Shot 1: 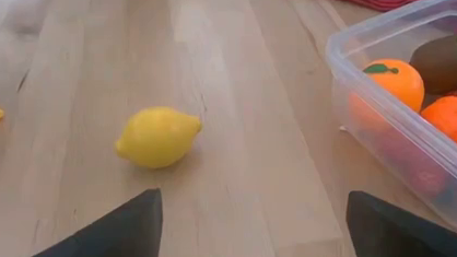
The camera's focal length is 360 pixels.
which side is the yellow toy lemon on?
left
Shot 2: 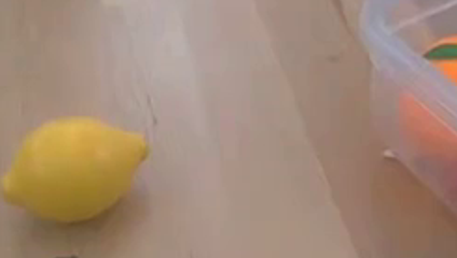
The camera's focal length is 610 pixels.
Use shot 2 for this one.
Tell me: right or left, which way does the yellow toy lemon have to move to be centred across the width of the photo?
right
